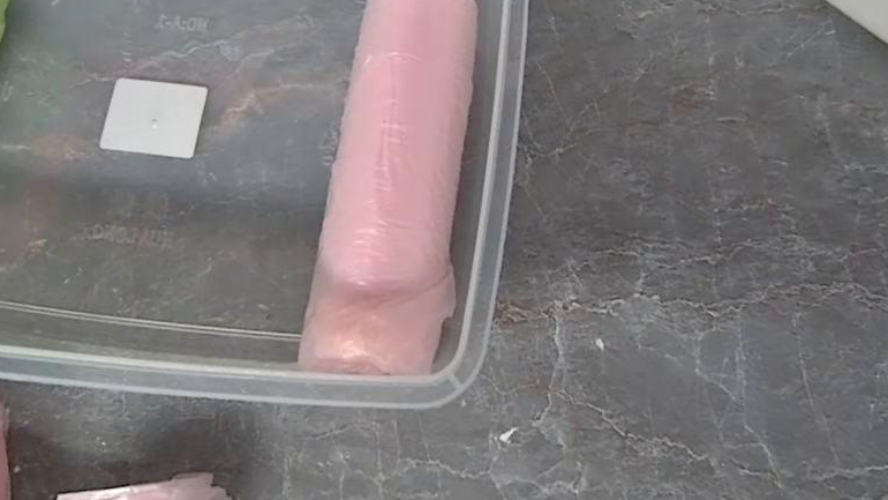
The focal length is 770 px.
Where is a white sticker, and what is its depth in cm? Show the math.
Position in the image: (153, 117)
Edges: (107, 112), (201, 123)
Apparent size = sqrt((201 - 107)^2 + (123 - 112)^2) = 95 px
Real size: about 4.1 cm
Distance from the camera = focal length * real size / apparent size = 770 * 4.1 / 95 = 33.2 cm
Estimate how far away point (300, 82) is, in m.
0.34
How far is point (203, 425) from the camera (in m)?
0.29
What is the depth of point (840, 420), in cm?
29.3
